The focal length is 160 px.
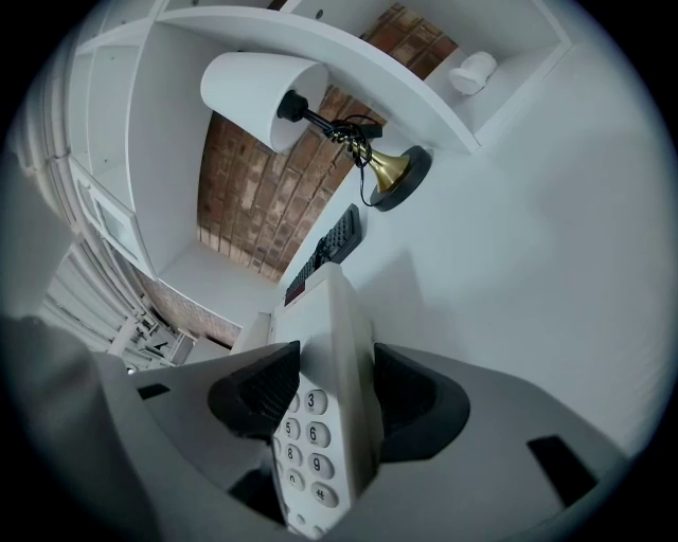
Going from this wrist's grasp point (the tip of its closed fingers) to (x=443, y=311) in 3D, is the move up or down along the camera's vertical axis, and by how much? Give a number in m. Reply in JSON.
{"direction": "up", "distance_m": 0.020}

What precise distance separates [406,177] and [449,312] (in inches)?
7.51

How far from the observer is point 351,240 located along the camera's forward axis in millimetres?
290

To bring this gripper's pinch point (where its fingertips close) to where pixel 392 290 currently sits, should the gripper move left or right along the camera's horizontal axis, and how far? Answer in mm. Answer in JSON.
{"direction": "right", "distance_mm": 65}

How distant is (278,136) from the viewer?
0.196 meters

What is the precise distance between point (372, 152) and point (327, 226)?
0.244m

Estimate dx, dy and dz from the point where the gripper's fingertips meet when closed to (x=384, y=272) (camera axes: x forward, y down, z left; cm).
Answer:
(8.6, -4.7, -6.3)

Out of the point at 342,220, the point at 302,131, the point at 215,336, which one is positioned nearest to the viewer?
the point at 302,131

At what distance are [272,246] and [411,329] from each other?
635mm

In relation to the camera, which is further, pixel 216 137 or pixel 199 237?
pixel 199 237

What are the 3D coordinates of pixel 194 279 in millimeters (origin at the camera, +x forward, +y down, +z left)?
(481, 46, 538)

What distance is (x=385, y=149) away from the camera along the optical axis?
0.287 meters

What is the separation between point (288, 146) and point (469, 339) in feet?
1.165

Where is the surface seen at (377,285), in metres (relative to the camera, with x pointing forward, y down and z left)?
(0.193, 0.022, -0.048)

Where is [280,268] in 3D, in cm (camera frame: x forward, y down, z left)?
(73.2, 0.3, 27.4)

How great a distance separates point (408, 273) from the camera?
155 mm

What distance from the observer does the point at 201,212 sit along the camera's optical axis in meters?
0.554

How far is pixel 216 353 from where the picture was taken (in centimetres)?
183.4

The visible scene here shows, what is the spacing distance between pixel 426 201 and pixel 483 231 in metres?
0.095

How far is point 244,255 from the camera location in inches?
27.67

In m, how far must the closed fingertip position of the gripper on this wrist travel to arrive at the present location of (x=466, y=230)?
0.143

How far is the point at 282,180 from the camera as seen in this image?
454mm

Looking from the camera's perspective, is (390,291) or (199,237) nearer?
(390,291)

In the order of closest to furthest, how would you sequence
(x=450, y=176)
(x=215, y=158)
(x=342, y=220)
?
(x=450, y=176)
(x=342, y=220)
(x=215, y=158)

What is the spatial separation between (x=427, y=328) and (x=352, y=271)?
173 mm

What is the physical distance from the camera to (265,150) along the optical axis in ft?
1.288
